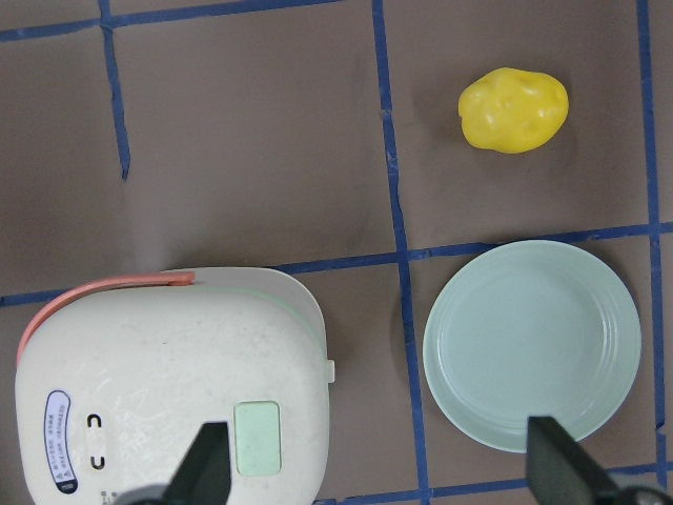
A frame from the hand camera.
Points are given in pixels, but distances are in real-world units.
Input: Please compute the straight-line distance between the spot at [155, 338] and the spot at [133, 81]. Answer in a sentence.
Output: The distance from the spot at [155, 338] to the spot at [133, 81] is 10.7 in.
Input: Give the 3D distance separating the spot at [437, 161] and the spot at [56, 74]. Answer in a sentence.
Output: The distance of the spot at [437, 161] from the spot at [56, 74] is about 14.0 in.
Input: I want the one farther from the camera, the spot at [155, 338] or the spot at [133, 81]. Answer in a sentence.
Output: Comparing the spot at [133, 81] and the spot at [155, 338], the more distant object is the spot at [133, 81].
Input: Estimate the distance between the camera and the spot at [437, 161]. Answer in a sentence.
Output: Relative to the camera, the spot at [437, 161] sits at a depth of 17.6 in.
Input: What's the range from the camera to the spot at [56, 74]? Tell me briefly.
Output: The depth of the spot at [56, 74] is 17.2 in.
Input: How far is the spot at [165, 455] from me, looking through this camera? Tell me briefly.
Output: The spot at [165, 455] is at a depth of 11.1 in.
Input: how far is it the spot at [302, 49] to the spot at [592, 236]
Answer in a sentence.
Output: Between the spot at [302, 49] and the spot at [592, 236], the distance is 12.5 in.
